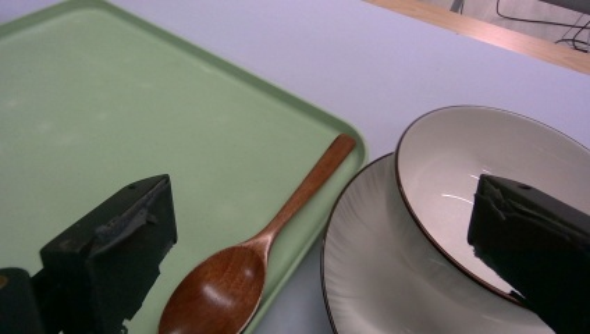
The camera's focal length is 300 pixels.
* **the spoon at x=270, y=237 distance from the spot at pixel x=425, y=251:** 9.2 centimetres
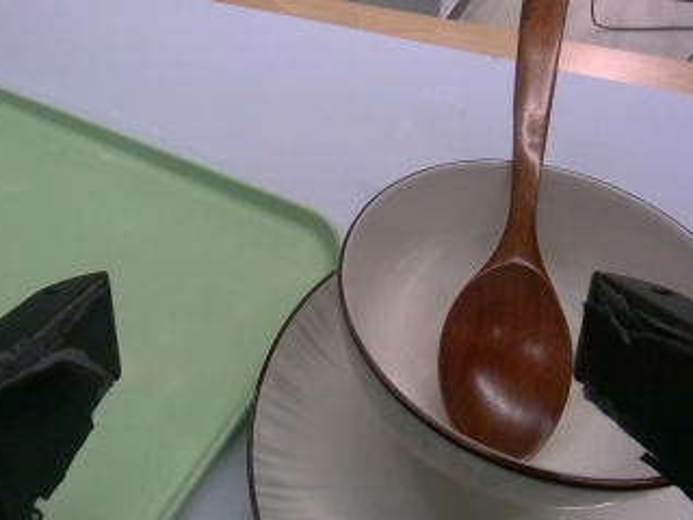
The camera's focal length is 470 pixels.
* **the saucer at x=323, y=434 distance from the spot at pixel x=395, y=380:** 3.3 centimetres
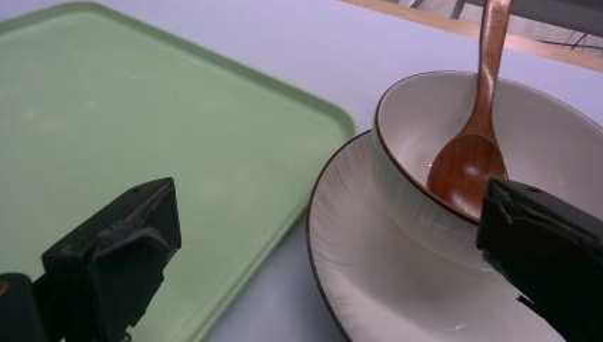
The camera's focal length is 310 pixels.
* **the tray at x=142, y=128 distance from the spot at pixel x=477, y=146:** 23.2 centimetres
